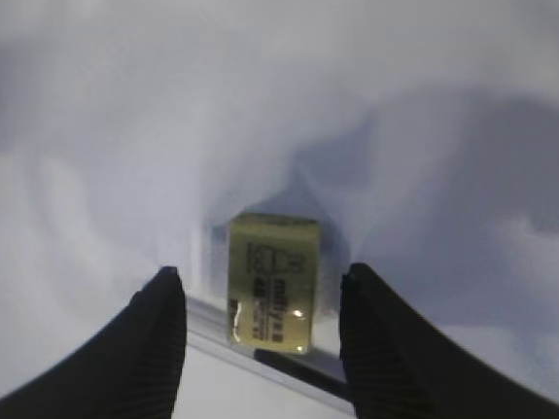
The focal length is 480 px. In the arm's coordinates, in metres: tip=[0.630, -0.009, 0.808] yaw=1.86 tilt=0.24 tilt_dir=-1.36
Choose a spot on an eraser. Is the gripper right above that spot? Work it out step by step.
Eraser: at (273, 284)
Going straight down, the gripper lands at: (259, 278)
Gap right in the image ≈ 0.004 m
Gap up in the image ≈ 0.001 m
Image right, in the arm's axes = (cos(yaw), sin(yaw)) = (cos(1.86), sin(1.86)) = (-0.285, 0.958)
Image up, in the arm's axes = (-sin(yaw), cos(yaw)) = (-0.958, -0.285)
Move = gap right × image right + gap up × image up = 0.004 × (-0.285, 0.958) + 0.001 × (-0.958, -0.285) = (-0.002, 0.004) m
Goal = tip + move = (0.630, -0.009) + (-0.002, 0.004) = (0.628, -0.005) m
Length of the move = √((-0.002)² + 0.004²) = 0.004 m
Lined up (within 0.02 m)? 0.004 < 0.02, so yes
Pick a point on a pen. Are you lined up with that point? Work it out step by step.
Pen: at (291, 364)
Going straight down, the gripper lands at: (259, 278)
Gap right in the image ≈ 0.008 m
Gap up in the image ≈ -0.029 m
Image right, in the arm's axes = (cos(yaw), sin(yaw)) = (cos(1.86), sin(1.86)) = (-0.285, 0.958)
Image up, in the arm's axes = (-sin(yaw), cos(yaw)) = (-0.958, -0.285)
Move = gap right × image right + gap up × image up = 0.008 × (-0.285, 0.958) + (-0.029) × (-0.958, -0.285) = (0.026, 0.016) m
Goal = tip + move = (0.630, -0.009) + (0.026, 0.016) = (0.656, 0.007) m
Length of the move = √(0.026² + 0.016²) = 0.031 m
Lined up (within 0.02 m)? 0.031 ≥ 0.02, so no
